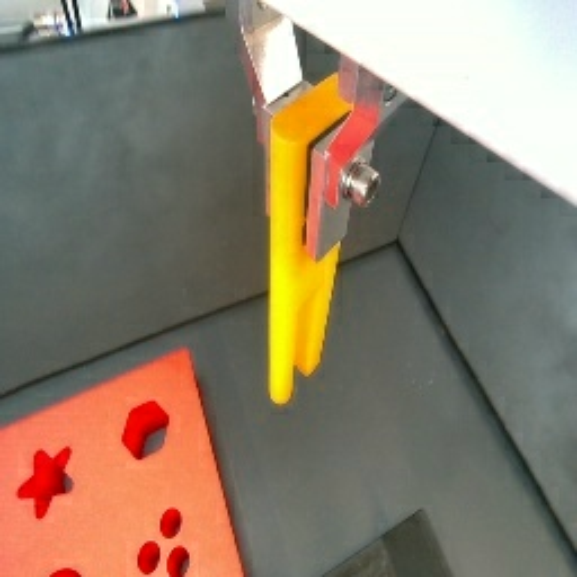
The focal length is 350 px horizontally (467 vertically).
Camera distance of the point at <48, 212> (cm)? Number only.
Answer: 31.0
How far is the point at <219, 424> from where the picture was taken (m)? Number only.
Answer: 0.328
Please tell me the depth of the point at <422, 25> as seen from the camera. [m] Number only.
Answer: 0.071
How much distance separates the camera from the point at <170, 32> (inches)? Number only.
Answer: 12.5
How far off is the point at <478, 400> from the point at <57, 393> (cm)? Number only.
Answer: 41.2
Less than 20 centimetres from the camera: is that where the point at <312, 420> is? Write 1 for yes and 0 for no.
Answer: 0
